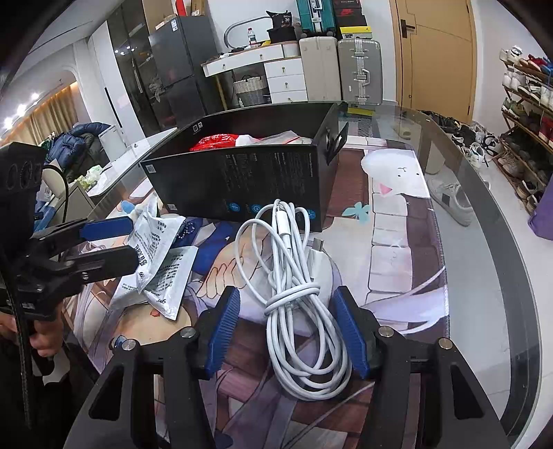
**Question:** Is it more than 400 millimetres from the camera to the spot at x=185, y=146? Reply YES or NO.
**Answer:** NO

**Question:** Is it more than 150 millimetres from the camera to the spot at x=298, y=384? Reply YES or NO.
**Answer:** NO

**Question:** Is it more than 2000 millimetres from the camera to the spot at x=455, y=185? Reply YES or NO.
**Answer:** NO

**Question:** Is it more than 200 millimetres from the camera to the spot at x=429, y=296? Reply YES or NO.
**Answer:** NO

